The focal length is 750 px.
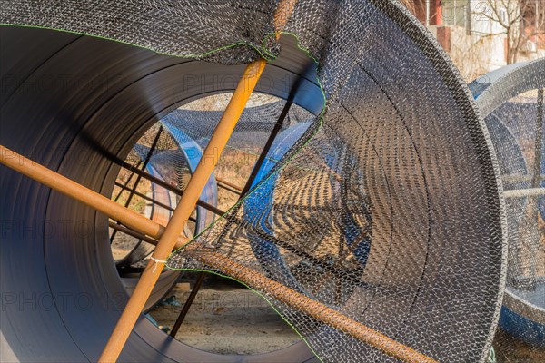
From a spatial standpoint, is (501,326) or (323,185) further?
(501,326)

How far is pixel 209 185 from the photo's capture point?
32.7 feet

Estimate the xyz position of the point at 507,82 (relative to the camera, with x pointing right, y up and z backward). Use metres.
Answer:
(2.14, 0.91, -6.84)

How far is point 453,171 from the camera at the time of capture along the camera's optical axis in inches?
132

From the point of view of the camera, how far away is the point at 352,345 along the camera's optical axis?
3.44 metres

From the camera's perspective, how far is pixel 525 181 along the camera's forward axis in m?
7.51

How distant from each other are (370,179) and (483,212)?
580 millimetres

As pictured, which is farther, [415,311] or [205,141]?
[205,141]

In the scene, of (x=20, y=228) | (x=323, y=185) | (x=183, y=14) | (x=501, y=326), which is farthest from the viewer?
(x=501, y=326)

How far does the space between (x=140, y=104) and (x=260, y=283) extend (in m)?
3.70

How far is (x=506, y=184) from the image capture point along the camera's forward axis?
24.1 feet

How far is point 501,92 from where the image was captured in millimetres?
6883

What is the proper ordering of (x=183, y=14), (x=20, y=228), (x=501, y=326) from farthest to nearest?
(x=501, y=326) → (x=20, y=228) → (x=183, y=14)

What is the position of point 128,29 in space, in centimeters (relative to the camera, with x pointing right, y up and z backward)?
(-58, 62, -305)

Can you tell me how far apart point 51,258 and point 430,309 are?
10.9 ft

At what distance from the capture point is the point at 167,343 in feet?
21.2

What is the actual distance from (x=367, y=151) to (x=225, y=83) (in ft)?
10.7

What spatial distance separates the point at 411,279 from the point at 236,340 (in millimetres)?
4903

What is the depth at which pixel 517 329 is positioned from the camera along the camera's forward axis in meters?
6.98

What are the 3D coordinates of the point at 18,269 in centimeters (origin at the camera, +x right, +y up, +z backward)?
(-169, -59, -500)

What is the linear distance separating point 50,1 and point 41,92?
208 cm

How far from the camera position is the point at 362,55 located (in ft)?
10.9

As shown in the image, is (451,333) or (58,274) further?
(58,274)
